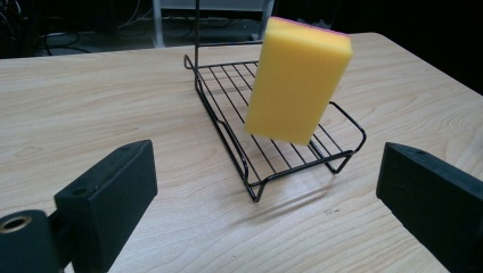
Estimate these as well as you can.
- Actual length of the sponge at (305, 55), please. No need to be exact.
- 11 cm.
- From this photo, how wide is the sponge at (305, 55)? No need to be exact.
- 7 cm.
